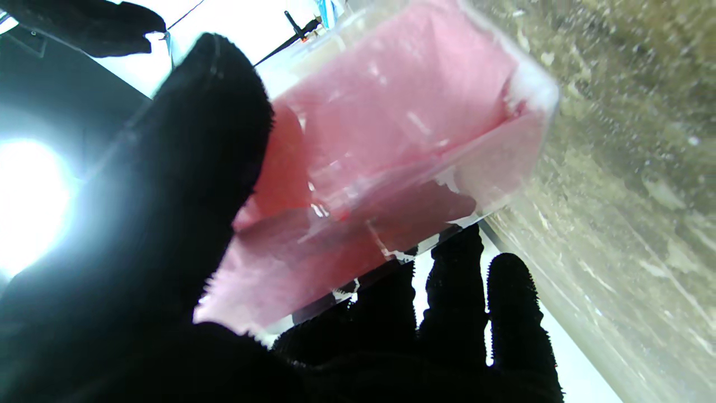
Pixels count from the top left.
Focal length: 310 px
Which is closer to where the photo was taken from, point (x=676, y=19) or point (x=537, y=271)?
Point (x=676, y=19).
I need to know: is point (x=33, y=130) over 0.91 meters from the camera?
Yes.
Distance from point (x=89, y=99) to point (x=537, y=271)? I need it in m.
~3.542 meters.
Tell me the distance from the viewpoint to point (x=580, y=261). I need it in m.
~0.228 meters.
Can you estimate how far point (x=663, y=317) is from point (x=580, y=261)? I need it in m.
~0.064 meters.
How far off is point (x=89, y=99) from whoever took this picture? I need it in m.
~2.599 meters.
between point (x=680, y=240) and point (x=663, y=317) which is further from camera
Point (x=663, y=317).
